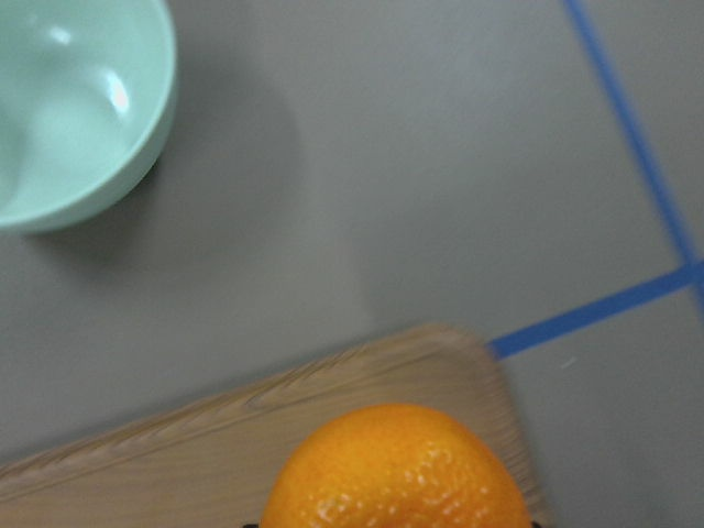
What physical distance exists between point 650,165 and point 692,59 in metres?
0.076

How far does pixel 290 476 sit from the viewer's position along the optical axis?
145mm

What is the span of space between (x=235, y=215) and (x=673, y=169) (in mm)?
237

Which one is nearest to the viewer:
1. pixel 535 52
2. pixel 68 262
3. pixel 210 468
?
pixel 210 468

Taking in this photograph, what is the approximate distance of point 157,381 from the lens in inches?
9.46

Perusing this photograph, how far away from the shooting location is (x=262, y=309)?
251mm

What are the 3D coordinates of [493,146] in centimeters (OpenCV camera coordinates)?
(7.6, -6.5, 27.6)

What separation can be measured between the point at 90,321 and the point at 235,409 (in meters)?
0.084

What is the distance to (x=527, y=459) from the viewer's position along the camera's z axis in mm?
235

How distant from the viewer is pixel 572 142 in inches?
10.98

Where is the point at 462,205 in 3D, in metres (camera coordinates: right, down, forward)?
(0.058, -0.032, 0.268)

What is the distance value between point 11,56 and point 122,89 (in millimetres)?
56

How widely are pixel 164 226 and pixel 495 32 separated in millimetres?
213

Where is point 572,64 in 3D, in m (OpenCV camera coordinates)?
(0.125, -0.115, 0.290)

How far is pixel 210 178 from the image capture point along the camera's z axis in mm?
265

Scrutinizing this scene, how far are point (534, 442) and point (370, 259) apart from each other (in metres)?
0.117

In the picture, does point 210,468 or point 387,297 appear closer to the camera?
point 210,468

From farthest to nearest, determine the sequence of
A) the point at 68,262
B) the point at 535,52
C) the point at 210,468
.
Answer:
the point at 535,52
the point at 68,262
the point at 210,468

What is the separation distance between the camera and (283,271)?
0.256m

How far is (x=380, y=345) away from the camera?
24.4 centimetres

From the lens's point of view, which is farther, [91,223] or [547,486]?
[91,223]

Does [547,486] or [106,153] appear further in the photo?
[106,153]

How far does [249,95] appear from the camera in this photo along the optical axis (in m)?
0.277
